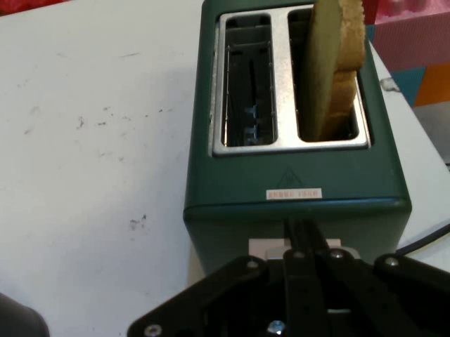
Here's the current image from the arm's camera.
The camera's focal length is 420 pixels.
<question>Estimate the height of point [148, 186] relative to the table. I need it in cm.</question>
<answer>0.0</answer>
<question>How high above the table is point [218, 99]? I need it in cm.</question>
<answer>15.6</answer>
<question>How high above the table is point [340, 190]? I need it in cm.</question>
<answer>15.8</answer>
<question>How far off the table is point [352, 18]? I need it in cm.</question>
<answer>20.6</answer>
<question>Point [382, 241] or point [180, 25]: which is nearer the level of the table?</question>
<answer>point [180, 25]</answer>
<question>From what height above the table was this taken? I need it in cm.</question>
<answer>36.4</answer>
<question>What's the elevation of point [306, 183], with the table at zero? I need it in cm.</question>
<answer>15.8</answer>
